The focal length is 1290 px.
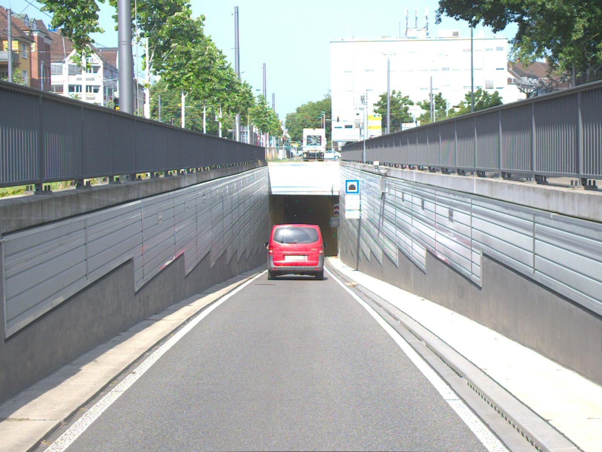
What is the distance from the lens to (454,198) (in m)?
22.6

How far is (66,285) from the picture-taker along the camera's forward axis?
1230cm

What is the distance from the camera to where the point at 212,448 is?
8534mm

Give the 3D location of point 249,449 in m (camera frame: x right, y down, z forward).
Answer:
(-0.34, 1.46, 8.48)

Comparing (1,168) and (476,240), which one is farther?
(476,240)

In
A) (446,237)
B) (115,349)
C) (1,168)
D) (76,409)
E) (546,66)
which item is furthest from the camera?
(546,66)

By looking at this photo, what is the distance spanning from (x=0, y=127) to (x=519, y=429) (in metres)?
4.83

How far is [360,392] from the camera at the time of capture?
11.3m

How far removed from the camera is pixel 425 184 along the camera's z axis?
95.4ft

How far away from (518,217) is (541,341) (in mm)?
2114

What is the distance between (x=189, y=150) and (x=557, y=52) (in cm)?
1727

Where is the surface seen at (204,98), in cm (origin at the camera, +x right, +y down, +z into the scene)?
(-399, -526, 5357)

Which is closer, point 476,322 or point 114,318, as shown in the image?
point 114,318

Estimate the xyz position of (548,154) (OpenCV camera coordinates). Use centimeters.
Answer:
(287, -83, 1497)

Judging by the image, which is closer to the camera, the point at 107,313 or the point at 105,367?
the point at 105,367

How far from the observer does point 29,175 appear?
464 inches

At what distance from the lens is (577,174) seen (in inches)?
523

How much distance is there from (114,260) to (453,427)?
665cm

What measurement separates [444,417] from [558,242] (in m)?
3.95

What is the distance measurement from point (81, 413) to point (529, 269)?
695 centimetres

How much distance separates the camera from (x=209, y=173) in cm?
3214

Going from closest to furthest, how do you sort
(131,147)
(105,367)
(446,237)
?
(105,367), (131,147), (446,237)

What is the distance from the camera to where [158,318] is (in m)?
19.5
